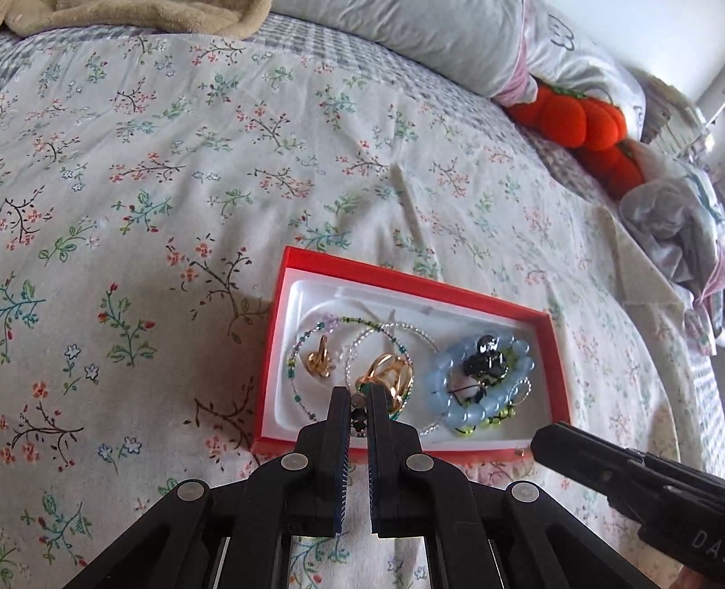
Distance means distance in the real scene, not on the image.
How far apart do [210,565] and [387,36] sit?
0.729 meters

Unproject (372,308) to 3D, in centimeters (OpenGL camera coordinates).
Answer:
(0.5, -0.2, -18.2)

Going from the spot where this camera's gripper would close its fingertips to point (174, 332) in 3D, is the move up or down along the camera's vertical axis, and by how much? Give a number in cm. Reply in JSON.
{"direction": "up", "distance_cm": 2.0}

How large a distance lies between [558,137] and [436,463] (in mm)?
838

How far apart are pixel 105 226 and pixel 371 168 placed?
261 mm

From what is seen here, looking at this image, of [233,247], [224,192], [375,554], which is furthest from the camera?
[224,192]

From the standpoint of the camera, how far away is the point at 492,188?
0.394m

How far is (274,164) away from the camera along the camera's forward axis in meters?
0.276

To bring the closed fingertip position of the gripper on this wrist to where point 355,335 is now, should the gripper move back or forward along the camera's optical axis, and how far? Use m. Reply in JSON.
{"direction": "forward", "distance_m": 0.042}

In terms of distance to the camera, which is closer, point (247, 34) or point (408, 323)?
point (408, 323)

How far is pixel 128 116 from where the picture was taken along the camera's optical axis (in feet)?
0.771

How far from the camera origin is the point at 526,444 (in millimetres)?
158

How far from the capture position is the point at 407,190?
0.320 metres

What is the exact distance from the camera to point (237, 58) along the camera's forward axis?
0.274m

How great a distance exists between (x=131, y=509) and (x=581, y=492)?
0.332 metres

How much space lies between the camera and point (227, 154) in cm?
25.5

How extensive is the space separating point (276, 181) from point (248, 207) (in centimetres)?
5.0

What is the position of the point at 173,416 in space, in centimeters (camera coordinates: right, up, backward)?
(-9.5, -5.6, -13.9)

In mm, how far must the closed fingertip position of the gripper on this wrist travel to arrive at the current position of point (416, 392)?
45

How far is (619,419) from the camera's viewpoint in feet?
0.905

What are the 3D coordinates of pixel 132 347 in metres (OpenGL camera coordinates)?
(-0.124, -0.023, -0.146)

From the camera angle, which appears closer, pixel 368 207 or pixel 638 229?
pixel 368 207

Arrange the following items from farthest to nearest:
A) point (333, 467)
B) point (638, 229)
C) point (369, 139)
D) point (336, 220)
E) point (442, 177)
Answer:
point (638, 229), point (442, 177), point (369, 139), point (336, 220), point (333, 467)

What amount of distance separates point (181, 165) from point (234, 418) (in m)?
0.199

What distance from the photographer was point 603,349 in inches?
12.76

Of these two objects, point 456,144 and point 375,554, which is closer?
point 375,554

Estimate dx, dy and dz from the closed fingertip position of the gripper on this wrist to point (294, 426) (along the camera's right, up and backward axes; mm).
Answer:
(-30, -18, -4)
